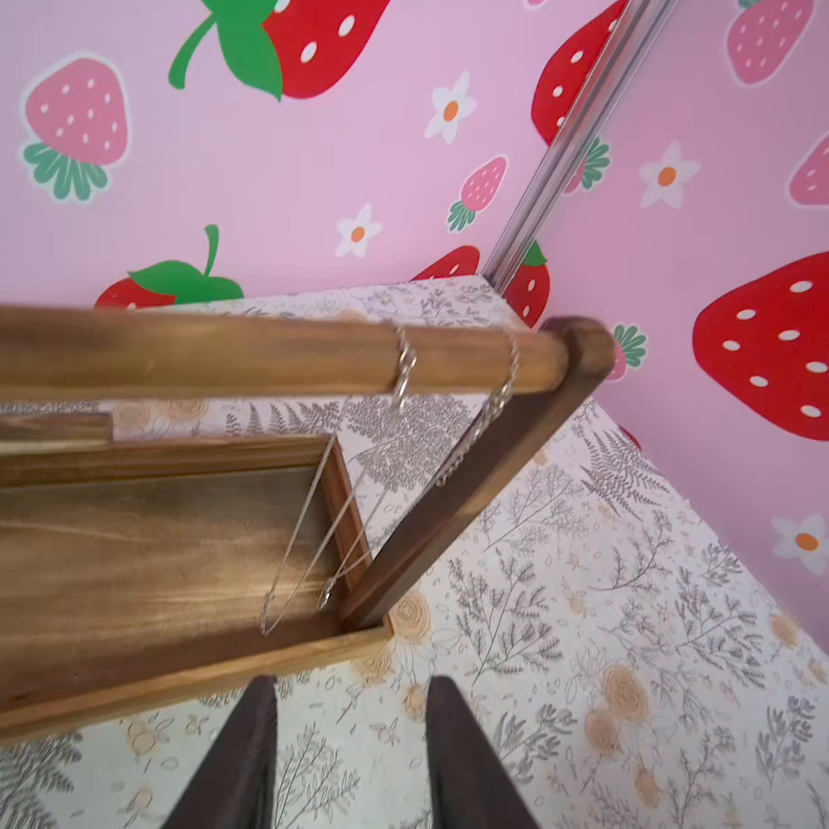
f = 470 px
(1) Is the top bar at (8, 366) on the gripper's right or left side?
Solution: Easy: left.
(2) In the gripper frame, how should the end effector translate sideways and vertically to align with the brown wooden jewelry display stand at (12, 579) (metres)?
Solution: Go 0.200 metres left and 0.107 metres down.
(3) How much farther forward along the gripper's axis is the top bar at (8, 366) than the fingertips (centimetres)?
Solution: Around 1.6 centimetres to go.
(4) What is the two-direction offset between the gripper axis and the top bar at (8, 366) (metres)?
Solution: You'd move 0.063 metres left and 0.059 metres up.
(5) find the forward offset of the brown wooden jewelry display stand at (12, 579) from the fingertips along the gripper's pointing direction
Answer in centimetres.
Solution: Something like 14.1 centimetres.
